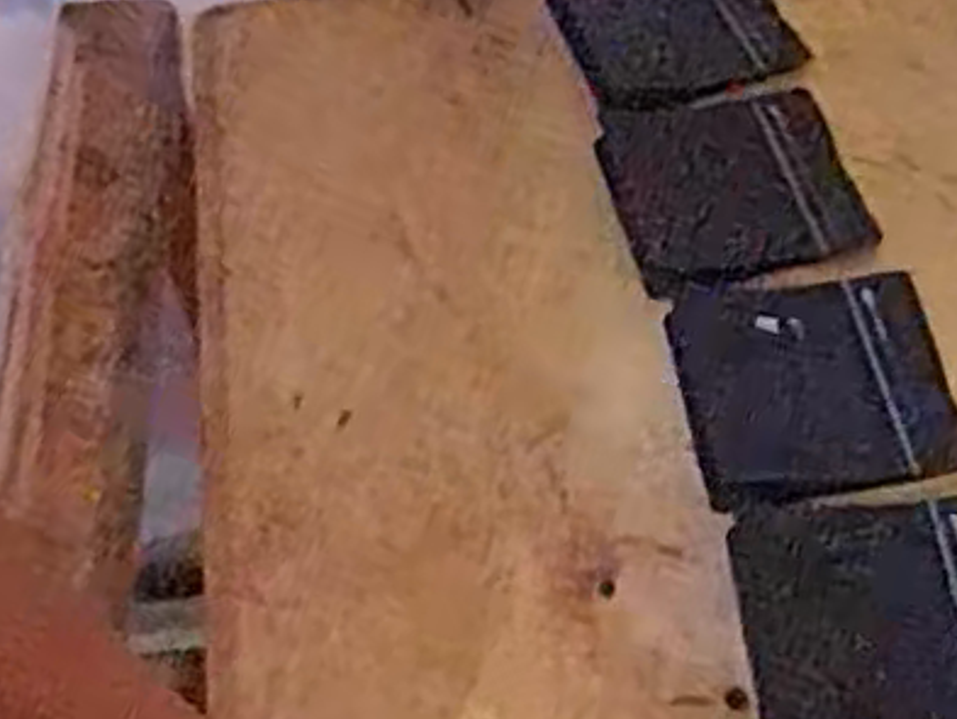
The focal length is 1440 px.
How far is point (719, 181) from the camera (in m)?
0.887
